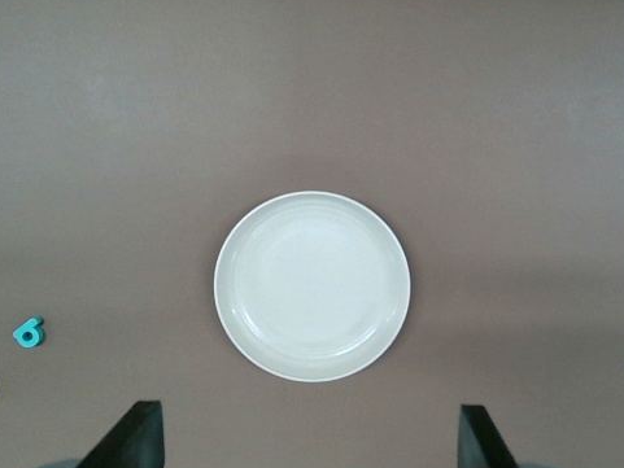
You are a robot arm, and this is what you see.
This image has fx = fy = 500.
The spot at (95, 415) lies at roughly 572mm from the camera.
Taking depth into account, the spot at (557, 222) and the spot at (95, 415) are 544mm apart.
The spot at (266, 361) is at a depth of 531mm.
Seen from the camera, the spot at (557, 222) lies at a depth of 507mm.
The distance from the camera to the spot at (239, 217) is 530mm.
